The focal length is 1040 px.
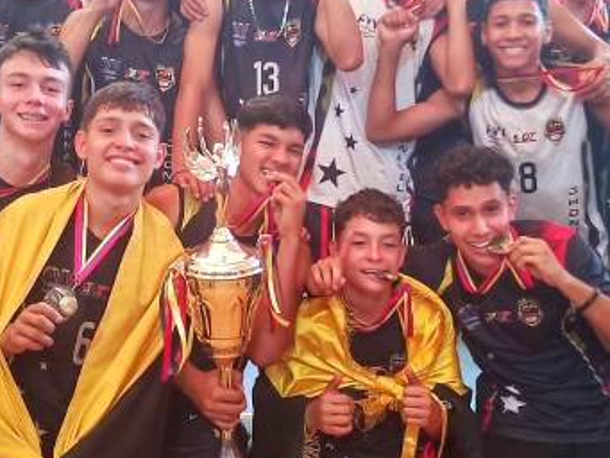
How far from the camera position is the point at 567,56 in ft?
12.3

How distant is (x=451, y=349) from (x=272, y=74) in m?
1.23

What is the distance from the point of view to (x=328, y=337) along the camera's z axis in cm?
299

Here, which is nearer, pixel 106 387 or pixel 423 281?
pixel 106 387

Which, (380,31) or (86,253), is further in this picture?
(380,31)

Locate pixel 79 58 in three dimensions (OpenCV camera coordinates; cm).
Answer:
(-76, -57, 347)

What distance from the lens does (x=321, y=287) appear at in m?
2.88

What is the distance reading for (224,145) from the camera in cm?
296

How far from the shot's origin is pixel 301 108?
335 cm

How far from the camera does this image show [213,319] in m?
2.65

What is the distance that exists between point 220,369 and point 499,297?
861 mm

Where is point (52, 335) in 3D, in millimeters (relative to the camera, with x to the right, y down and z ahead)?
(-640, 270, 2638)

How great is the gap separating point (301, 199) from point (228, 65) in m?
0.95

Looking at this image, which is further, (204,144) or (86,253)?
(204,144)

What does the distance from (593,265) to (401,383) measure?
0.67 metres

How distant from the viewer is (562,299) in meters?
3.06

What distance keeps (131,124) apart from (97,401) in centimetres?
72

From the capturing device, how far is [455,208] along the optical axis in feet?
10.1

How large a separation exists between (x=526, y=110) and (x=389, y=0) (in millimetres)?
642

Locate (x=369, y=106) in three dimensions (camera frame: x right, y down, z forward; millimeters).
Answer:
(224, -426, 3615)

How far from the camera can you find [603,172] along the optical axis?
12.2 ft
